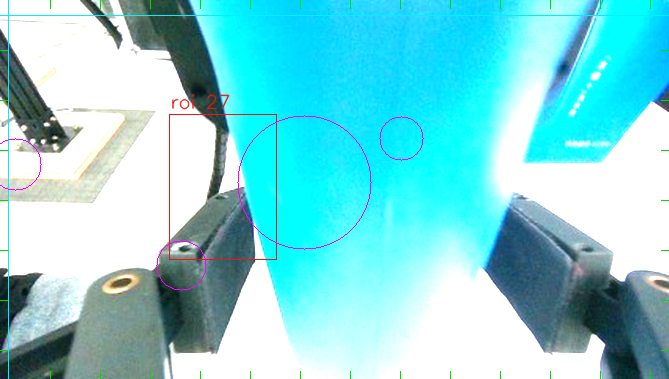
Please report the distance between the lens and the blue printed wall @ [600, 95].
It's roughly 29.5cm from the lens.

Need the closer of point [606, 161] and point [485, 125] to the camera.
Going with point [485, 125].

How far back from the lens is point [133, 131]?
147.2cm or so.

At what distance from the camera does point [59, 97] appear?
It's roughly 164.8cm from the lens.

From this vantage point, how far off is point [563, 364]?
Its depth is about 20.9cm.

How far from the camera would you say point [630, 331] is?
5.6cm from the camera.

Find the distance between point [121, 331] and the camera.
5.1cm from the camera.

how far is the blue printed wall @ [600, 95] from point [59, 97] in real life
Best guess: 209.7cm.

